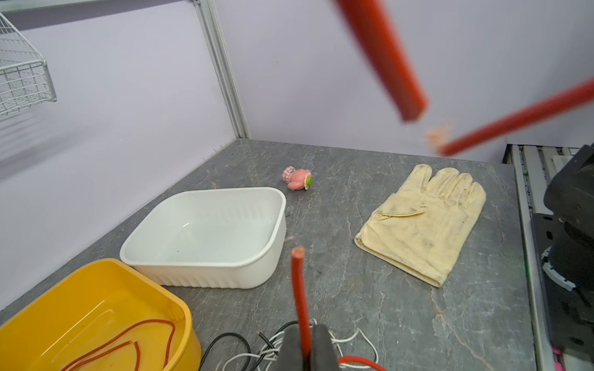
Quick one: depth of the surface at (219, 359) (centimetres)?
30.7
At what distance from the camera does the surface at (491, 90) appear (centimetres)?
50.9
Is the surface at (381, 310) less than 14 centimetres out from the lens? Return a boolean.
false
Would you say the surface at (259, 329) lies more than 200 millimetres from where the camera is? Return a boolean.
true
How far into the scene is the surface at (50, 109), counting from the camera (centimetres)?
49.6
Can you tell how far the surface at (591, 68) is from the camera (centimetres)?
43.6
